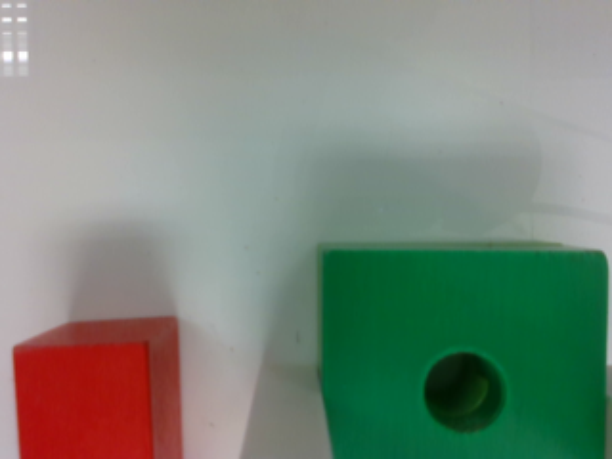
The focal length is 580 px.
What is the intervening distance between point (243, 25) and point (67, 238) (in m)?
0.07

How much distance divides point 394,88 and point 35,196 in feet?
0.31

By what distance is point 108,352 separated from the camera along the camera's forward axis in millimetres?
120

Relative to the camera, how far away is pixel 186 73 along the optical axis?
0.15 m

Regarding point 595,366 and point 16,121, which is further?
point 16,121

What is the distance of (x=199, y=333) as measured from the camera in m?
0.15

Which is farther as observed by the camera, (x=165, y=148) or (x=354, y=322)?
(x=165, y=148)

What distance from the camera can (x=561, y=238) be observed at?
150 millimetres

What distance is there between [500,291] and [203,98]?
8.4 centimetres

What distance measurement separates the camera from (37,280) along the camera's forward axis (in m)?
0.15

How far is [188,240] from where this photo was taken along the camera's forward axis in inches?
5.84

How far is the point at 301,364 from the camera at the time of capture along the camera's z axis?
0.15 meters

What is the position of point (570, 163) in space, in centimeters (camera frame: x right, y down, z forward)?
(6.7, -1.6, 14.9)

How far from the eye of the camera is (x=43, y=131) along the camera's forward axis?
0.15 m

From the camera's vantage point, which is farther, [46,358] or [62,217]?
[62,217]

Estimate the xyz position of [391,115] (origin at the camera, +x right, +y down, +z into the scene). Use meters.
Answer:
(0.021, -0.028, 0.148)

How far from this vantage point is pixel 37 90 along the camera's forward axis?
0.479 feet

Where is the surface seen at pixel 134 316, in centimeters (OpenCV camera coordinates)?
(-4.4, 2.2, 14.9)

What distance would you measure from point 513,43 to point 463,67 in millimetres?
14

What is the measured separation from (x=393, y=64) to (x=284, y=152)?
0.115 feet

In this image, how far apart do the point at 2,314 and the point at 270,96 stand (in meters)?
0.09
